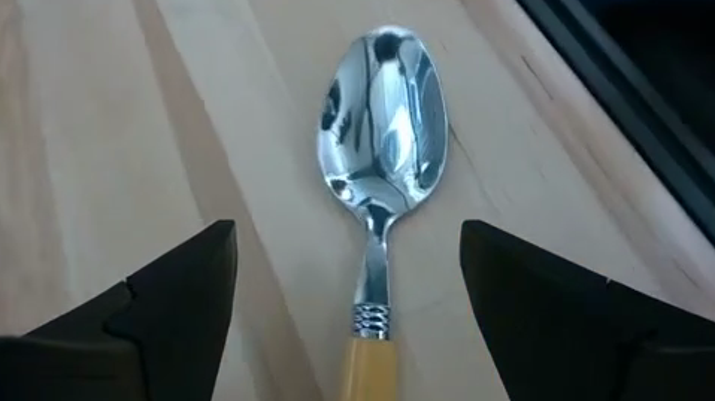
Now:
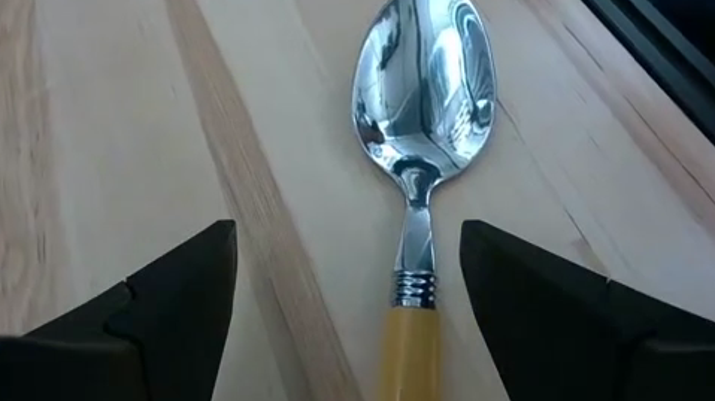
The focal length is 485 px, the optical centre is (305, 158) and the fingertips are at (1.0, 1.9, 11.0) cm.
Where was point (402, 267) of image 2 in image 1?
[361, 301]
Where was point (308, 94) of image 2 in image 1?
[280, 134]
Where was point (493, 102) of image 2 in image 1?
[446, 143]
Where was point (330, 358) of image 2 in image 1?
[300, 381]
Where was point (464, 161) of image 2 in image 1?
[417, 200]
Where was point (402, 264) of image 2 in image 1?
[361, 298]
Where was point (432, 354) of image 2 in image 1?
[388, 379]
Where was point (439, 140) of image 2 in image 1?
[394, 182]
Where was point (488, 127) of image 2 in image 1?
[441, 167]
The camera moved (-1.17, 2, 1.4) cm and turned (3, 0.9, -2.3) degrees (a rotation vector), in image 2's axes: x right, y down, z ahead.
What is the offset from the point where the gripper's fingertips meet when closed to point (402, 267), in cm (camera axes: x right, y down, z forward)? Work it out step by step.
Same point in image 1: (361, 301)
Lens distortion: small
With the camera's turn undone = (361, 301) rotated by (-3, -0.9, 2.3) degrees = (348, 331)
Shift in y = 331 − 267 = 64 px
Pixels from centre = 331 − 158 = 173 px
Depth = (focal length × move down − pixels from centre × move ahead) ÷ shift = (485 × 2 − 173 × 1.4) ÷ 64 = (970 − 242.2) ÷ 64 = 727.8 ÷ 64 = 11.4 cm
Right of the camera = (x − centre x) × depth ÷ focal length = (402 − 305) × 11.4 ÷ 485 = 2.3 cm
Down from the camera = (y − centre y) × depth ÷ focal length = (267 − 158) × 11.4 ÷ 485 = 2.6 cm
From the fingertips = (right, down, depth) − fingertips = (2.3, 2.6, 11.4) − (1.0, 1.9, 11.0) = (1.3, 0.7, 0.4) cm
Would the fingertips close on that exact spot? yes
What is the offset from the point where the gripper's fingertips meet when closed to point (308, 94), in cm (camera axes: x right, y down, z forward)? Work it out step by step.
Same point in image 1: (280, 134)
Lens distortion: small
With the camera's turn undone = (280, 134) rotated by (-3, -0.9, 2.3) degrees = (273, 158)
Shift in y = 158 − 94 = 64 px
Pixels from centre = 158 − 158 = 0 px
Depth = (focal length × move down − pixels from centre × move ahead) ÷ shift = (485 × 2 − 0 × 1.4) ÷ 64 = (970 − 0) ÷ 64 = 970 ÷ 64 = 15.2 cm
Right of the camera = (x − centre x) × depth ÷ focal length = (308 − 305) × 15.2 ÷ 485 = 0.1 cm
Down from the camera = (y − centre y) × depth ÷ focal length = (94 − 158) × 15.2 ÷ 485 = -2.0 cm
From the fingertips = (right, down, depth) − fingertips = (0.1, -2.0, 15.2) − (1.0, 1.9, 11.0) = (-0.9, -3.9, 4.2) cm
Would the fingertips close on that exact spot? no
